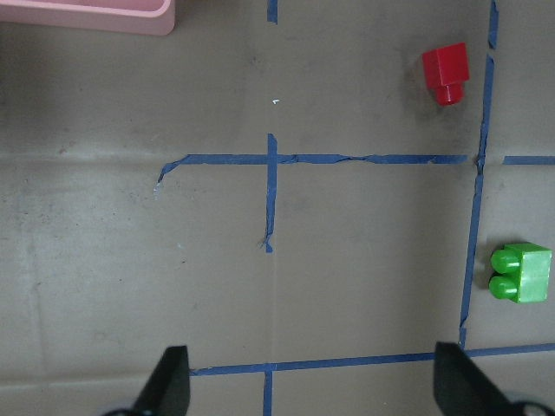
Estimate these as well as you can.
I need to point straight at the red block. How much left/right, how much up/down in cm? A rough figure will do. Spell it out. Fifteen centimetres to the right, then seventeen centimetres up.
